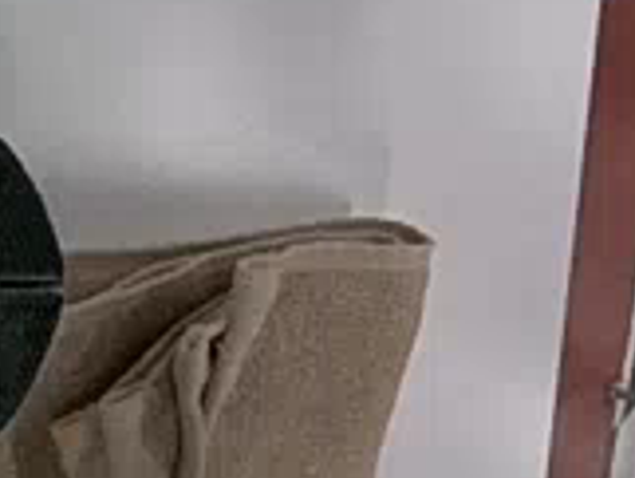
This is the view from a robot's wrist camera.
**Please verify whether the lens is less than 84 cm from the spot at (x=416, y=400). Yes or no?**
yes

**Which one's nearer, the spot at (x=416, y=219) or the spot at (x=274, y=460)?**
The nearer one is the spot at (x=274, y=460).

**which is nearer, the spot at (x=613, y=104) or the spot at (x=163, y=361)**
The spot at (x=163, y=361) is nearer.

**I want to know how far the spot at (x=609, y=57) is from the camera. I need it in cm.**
I'd estimate 257 cm.

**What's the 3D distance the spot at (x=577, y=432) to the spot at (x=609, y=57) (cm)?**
approx 160 cm

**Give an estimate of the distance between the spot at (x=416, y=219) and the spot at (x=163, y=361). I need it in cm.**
Around 19 cm.

